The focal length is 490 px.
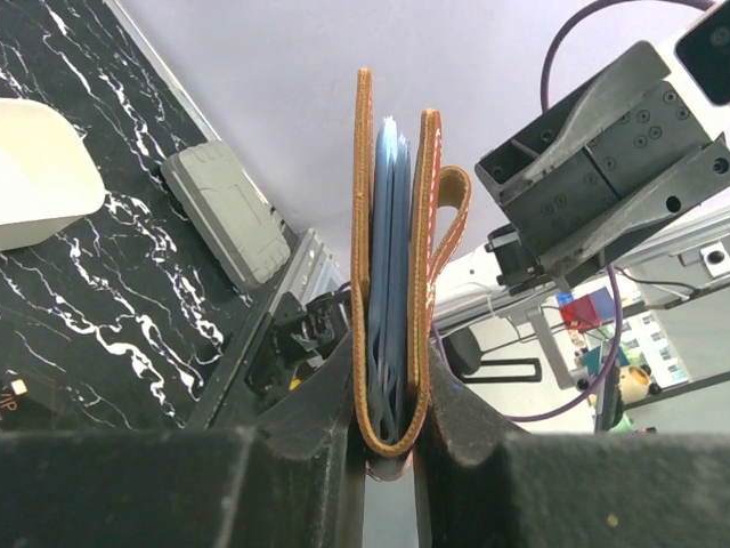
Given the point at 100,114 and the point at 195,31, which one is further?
the point at 195,31

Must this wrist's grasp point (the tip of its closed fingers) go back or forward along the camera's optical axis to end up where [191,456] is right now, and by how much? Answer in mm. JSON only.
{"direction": "back", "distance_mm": 116}

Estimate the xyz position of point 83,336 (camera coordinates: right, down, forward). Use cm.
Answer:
(-26.2, 5.8, 47.5)

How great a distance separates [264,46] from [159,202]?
31.9 cm

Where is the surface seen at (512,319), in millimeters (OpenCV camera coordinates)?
(297, 90, 972)

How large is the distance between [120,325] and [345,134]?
0.485 meters

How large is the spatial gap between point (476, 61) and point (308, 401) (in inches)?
30.19

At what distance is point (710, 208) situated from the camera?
0.806 meters

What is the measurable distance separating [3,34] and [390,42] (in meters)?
0.479

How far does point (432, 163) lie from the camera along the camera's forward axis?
0.320ft

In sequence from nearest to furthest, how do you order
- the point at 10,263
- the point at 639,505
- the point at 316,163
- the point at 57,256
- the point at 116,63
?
the point at 639,505 < the point at 10,263 < the point at 57,256 < the point at 116,63 < the point at 316,163

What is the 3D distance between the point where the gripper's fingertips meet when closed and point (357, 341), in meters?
0.053

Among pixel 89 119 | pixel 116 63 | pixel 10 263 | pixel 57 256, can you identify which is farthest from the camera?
pixel 116 63

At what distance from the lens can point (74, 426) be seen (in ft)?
1.428

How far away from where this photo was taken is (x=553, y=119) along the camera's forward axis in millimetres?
243

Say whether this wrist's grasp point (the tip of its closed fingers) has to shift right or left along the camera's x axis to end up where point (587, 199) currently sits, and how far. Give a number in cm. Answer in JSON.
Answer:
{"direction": "right", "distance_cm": 10.8}

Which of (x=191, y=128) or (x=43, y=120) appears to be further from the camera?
(x=191, y=128)

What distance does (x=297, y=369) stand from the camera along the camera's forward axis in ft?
2.414

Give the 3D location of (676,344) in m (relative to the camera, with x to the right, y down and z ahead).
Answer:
(1.901, 0.426, 2.866)

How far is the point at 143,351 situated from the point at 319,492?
52.8 centimetres

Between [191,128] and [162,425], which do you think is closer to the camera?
[162,425]

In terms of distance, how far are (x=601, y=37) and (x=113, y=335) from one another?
748 millimetres

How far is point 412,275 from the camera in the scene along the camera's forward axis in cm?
10.0

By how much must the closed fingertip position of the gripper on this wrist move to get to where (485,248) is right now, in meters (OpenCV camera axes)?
(0.155, -0.053, 0.502)

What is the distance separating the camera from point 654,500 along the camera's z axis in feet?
0.096

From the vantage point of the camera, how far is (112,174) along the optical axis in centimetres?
58.5

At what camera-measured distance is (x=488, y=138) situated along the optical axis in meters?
0.807
